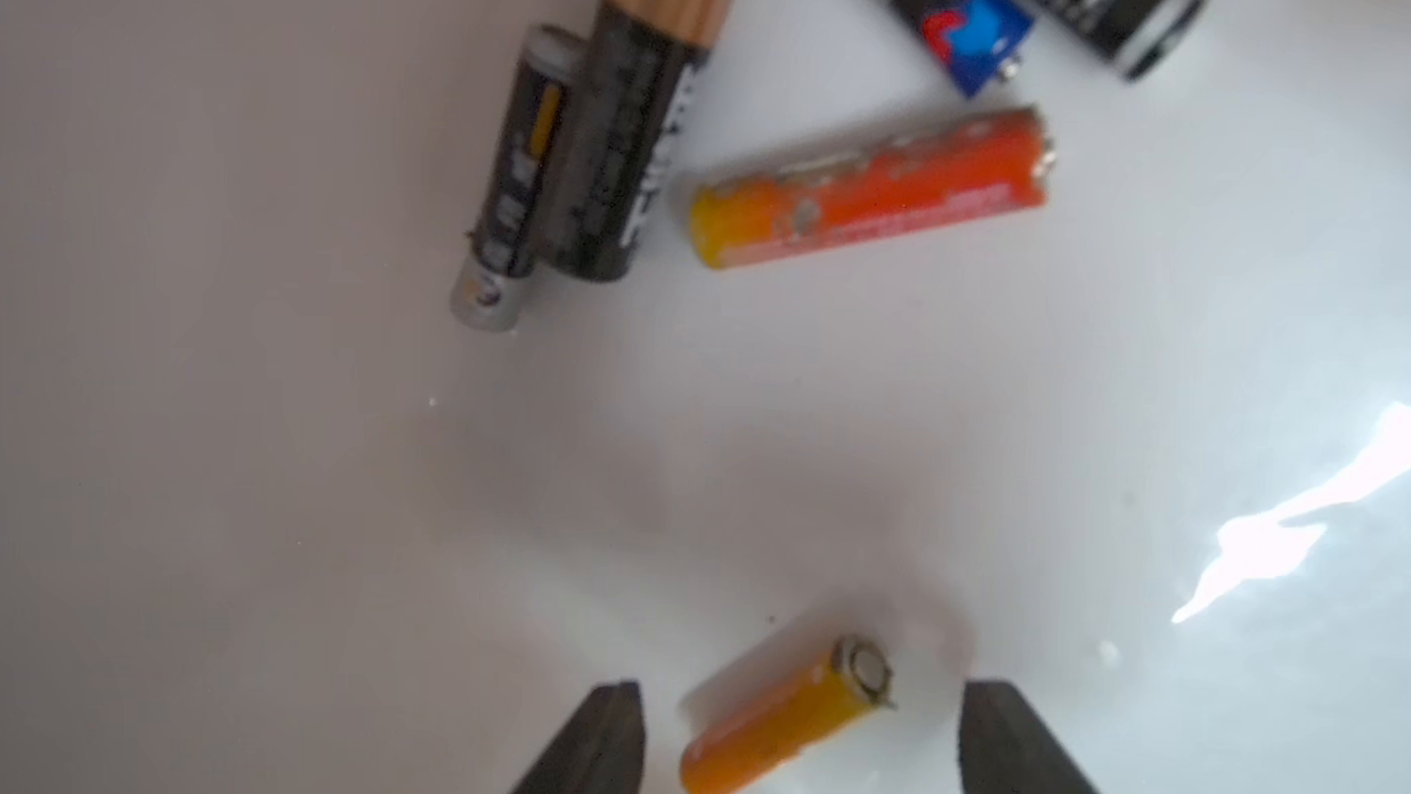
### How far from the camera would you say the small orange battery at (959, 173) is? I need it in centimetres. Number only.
7.5

